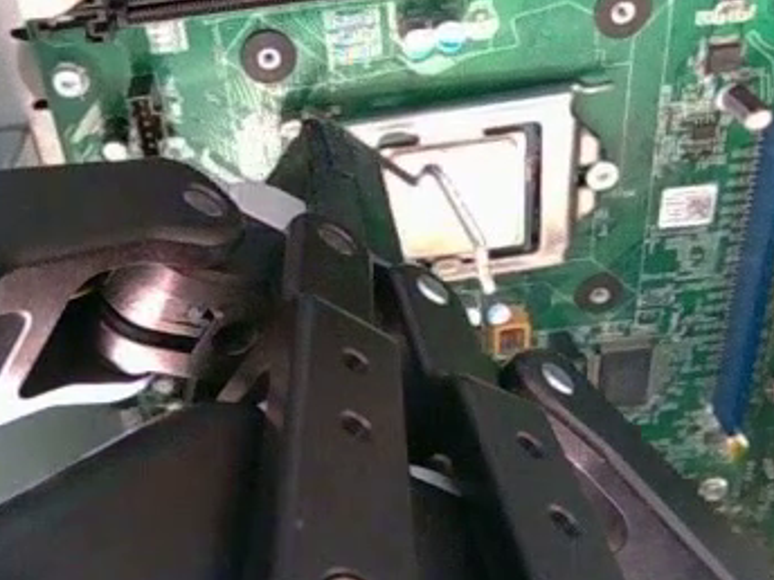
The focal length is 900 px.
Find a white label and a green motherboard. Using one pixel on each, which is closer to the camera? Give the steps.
White label: at (685, 205), depth ≈ 21.3 cm
Green motherboard: at (275, 10), depth ≈ 18.6 cm
Comparison: 18.6 < 21.3
Closer: green motherboard
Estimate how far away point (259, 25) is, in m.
0.188
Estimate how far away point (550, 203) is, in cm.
20.7
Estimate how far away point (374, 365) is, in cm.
9.6
